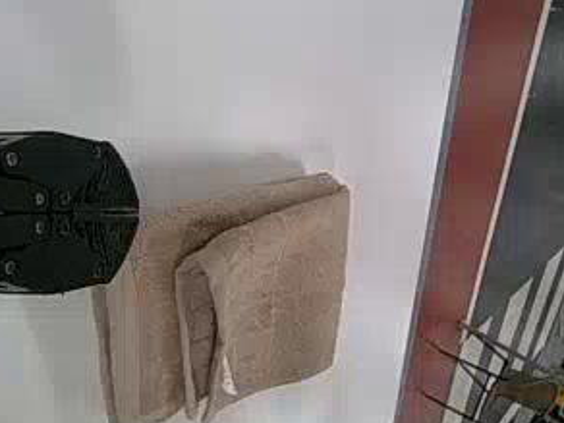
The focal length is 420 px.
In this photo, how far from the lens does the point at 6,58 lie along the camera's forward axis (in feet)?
0.65

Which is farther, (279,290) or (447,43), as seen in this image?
(447,43)

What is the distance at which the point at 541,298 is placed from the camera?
4884 millimetres

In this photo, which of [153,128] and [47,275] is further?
[153,128]

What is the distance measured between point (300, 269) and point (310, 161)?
0.314 ft

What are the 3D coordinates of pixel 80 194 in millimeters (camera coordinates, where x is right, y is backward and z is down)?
(-73, -151, -6)

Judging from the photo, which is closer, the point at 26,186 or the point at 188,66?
the point at 26,186

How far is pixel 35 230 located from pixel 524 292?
4.99 meters

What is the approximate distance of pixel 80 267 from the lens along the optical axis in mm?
154

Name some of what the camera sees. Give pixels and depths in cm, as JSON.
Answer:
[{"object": "towel", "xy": [284, 292], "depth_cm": 33.2}]

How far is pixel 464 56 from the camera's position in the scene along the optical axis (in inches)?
83.04

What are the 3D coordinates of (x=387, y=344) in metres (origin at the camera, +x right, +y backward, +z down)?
(0.151, -0.600, 0.191)

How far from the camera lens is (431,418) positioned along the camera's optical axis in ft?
12.10

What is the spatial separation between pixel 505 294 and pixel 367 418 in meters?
3.78

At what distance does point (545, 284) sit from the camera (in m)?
4.78

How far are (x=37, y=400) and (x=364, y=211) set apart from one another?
0.33 metres

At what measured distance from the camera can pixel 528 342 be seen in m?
5.20

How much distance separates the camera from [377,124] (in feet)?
1.34
